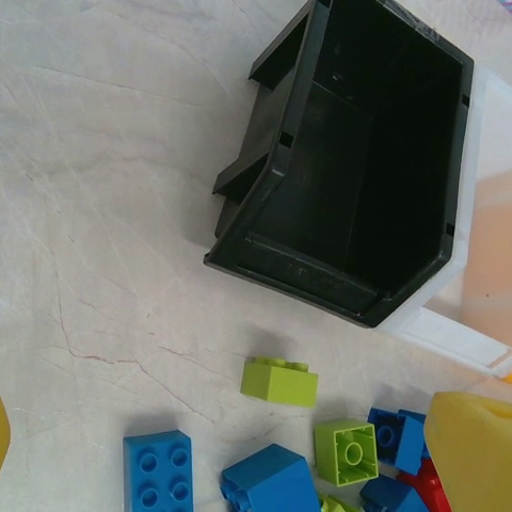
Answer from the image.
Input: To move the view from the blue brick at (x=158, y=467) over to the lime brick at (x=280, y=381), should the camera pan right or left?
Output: right
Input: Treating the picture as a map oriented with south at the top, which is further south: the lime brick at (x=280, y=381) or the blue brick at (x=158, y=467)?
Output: the lime brick
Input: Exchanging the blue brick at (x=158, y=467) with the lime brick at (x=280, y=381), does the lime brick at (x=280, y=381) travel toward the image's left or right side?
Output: left
